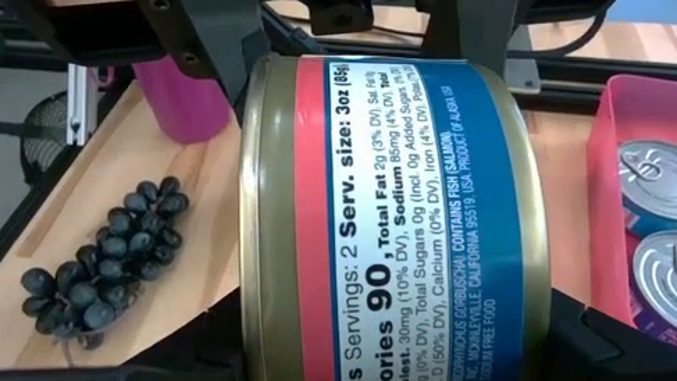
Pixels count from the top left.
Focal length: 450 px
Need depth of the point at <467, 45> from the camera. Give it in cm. 10.9
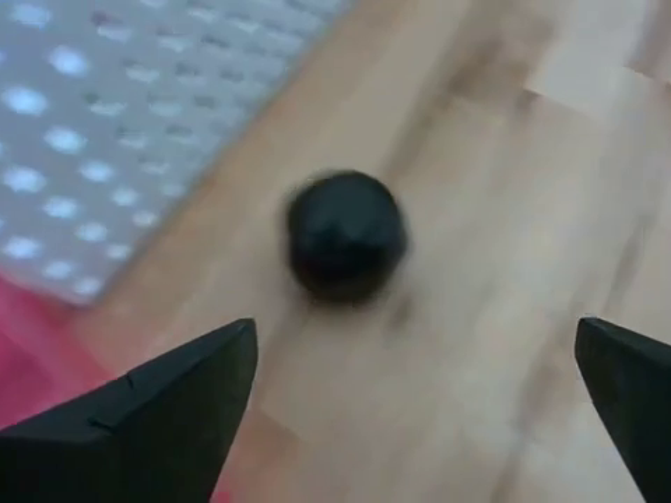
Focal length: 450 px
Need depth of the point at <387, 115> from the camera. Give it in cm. 25.7
